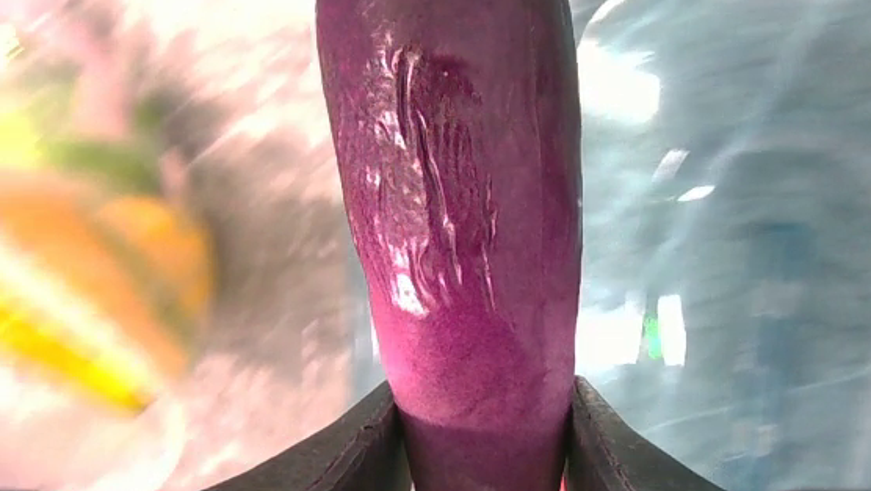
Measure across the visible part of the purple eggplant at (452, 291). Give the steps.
Real span ≈ 3.9 cm
Edges: (370, 304), (581, 273)
Apparent span = √((581 − 370)² + (304 − 273)²) = 213 px
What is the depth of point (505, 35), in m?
0.092
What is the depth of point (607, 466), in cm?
8.8
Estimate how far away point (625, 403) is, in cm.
25.6
